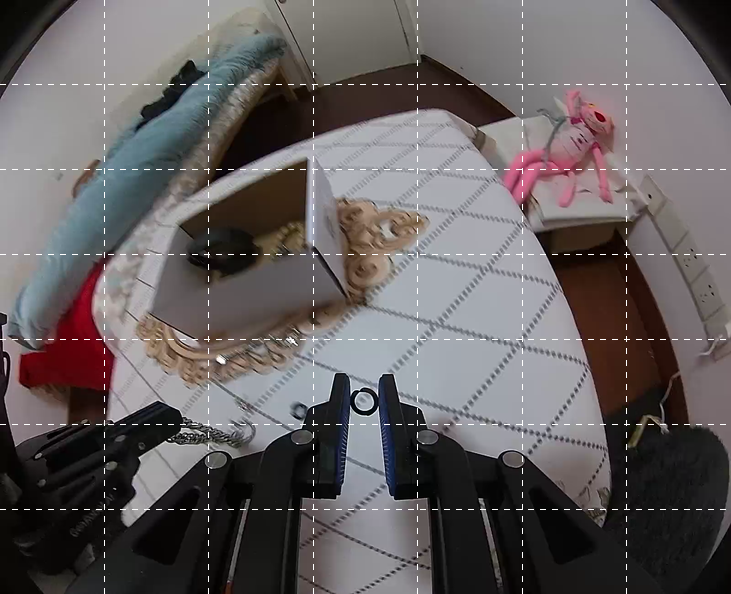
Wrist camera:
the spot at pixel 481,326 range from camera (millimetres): 194
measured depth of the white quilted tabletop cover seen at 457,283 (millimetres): 215
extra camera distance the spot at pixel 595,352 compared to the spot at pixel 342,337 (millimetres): 288
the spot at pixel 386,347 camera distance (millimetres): 209
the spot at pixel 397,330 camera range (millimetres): 212
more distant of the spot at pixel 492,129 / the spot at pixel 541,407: spot at pixel 492,129
